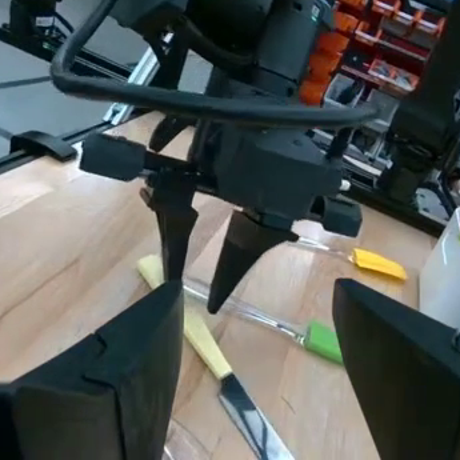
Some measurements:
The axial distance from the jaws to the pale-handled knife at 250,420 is 9.7 centimeters.
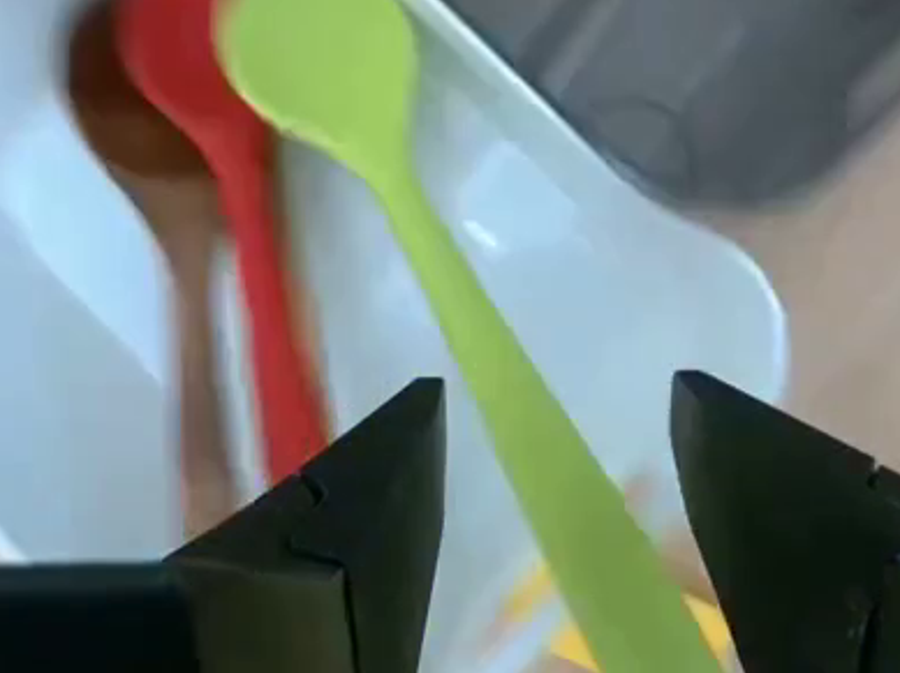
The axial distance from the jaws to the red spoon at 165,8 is 9.6 centimeters.
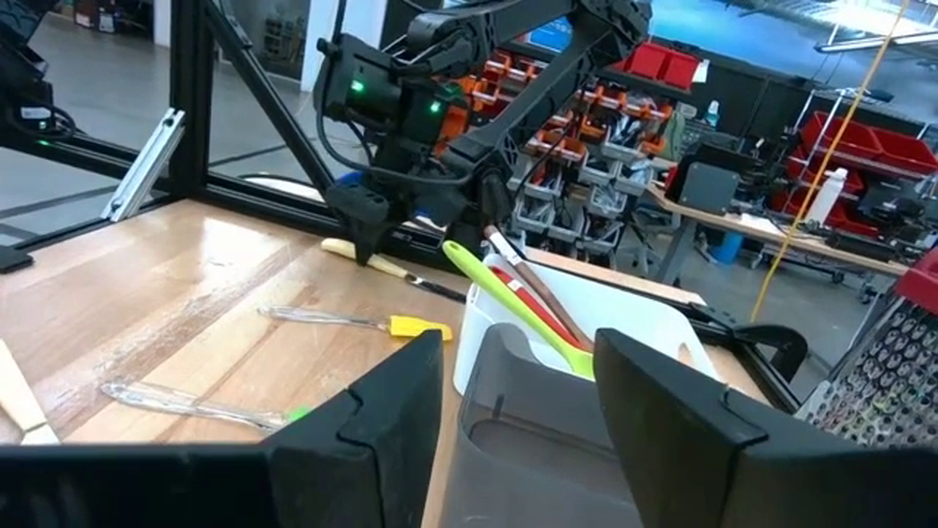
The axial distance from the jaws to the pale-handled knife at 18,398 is 13.5 centimeters.
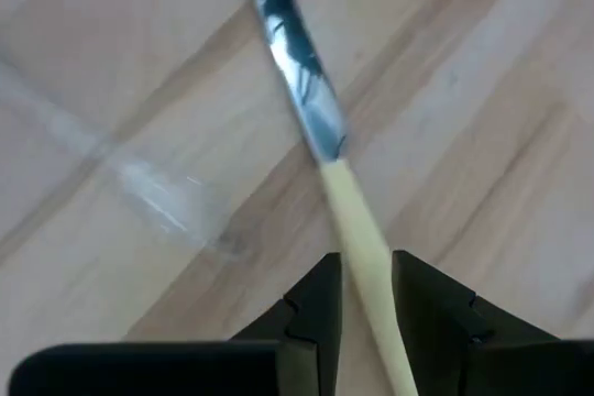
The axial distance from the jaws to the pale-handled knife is 1.5 centimeters.
